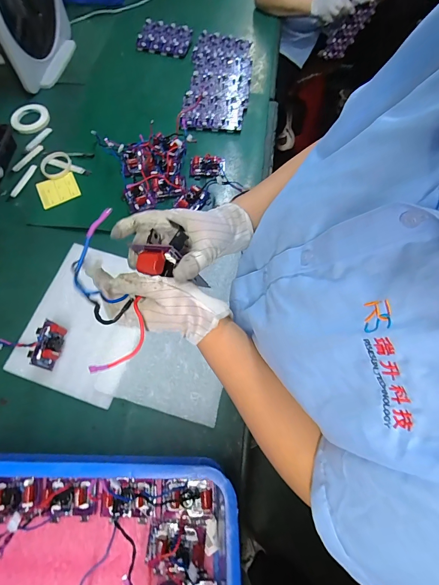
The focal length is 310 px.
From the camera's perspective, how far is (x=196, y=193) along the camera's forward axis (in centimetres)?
83.1

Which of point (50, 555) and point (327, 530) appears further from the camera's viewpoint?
point (50, 555)

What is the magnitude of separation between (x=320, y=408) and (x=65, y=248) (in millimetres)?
753

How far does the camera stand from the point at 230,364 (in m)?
0.336

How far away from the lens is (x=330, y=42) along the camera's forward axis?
1163mm

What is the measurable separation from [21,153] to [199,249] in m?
0.938

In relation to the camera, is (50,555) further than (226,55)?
No

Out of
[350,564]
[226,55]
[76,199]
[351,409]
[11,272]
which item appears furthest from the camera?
[226,55]

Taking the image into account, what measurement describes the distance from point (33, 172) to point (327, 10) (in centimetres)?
113.6

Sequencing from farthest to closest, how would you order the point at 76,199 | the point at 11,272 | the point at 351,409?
the point at 76,199 > the point at 11,272 > the point at 351,409

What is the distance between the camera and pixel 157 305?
1.052 feet

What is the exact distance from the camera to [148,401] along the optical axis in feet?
2.140

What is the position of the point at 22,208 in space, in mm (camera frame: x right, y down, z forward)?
(-563, -240, 837)

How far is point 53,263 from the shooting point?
30.66 inches

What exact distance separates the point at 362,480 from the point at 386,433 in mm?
63

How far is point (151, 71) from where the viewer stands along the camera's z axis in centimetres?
108.8

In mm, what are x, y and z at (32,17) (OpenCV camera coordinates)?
(-608, -892, 945)

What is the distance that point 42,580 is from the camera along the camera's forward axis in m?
0.528

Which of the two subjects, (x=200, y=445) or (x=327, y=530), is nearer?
(x=327, y=530)

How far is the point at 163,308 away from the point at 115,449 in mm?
452

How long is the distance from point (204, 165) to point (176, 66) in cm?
51.3

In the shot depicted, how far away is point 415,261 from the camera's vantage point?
0.203 meters

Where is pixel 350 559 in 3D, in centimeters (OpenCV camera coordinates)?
(9.9, 20.6, 26.0)
